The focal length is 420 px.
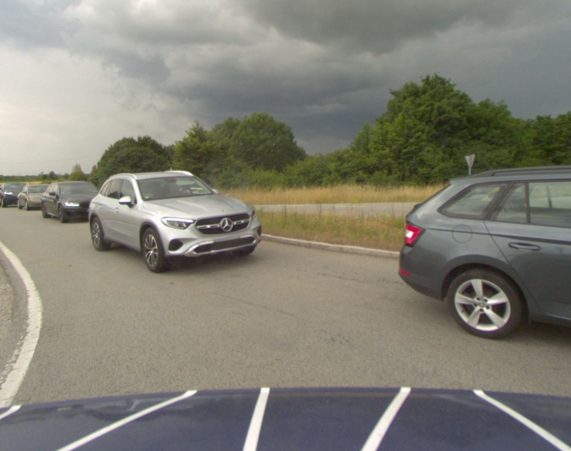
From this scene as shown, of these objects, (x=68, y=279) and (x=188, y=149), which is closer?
(x=68, y=279)

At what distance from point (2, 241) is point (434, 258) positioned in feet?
39.5

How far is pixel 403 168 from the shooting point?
107ft

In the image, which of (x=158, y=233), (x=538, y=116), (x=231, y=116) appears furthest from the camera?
(x=231, y=116)

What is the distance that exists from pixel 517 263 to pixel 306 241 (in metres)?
5.35

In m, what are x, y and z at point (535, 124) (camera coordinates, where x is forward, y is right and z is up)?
(38.70, 23.00, 9.43)

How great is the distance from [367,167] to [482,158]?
8.60m

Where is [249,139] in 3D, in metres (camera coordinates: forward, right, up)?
(39.53, -3.53, 8.41)

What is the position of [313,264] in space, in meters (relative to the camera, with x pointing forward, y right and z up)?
(7.41, 0.47, -0.65)

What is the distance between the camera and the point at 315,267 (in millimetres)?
7206

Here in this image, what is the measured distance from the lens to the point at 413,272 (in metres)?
4.06

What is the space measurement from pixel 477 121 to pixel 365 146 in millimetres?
9692

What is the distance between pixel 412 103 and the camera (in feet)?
113

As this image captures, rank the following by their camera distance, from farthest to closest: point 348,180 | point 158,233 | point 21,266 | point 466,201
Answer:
point 348,180
point 21,266
point 158,233
point 466,201

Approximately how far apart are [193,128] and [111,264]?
2932 cm

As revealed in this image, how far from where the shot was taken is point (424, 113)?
33.9 m

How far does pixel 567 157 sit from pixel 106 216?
4023 cm

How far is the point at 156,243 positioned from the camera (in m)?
6.28

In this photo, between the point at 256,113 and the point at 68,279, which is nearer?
the point at 68,279

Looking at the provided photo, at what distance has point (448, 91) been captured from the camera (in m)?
36.0

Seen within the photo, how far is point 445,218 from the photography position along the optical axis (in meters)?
3.90

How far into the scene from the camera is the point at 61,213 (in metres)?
14.2

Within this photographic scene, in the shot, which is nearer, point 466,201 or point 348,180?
point 466,201
